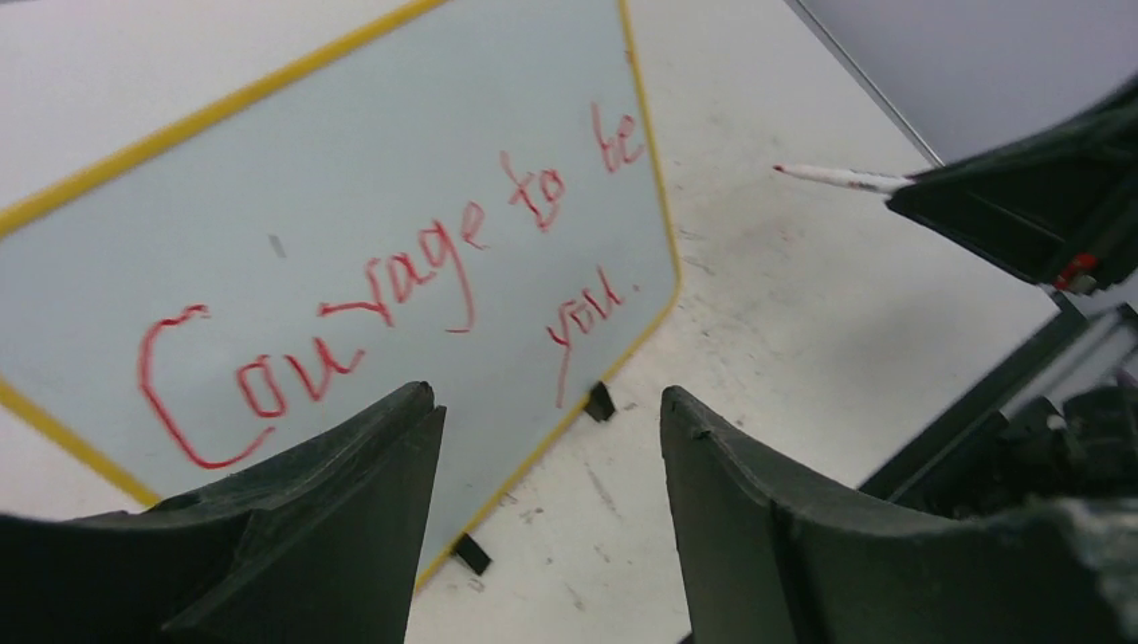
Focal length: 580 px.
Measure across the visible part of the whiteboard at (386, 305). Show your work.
Actual size ≈ 35.2 cm
Opposite edges: (84, 459), (658, 168)
Apparent size = √((658 - 84)² + (459 - 168)²) = 644 px
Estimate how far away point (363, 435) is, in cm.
10.4
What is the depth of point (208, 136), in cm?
21.0
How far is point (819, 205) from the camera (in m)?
0.606
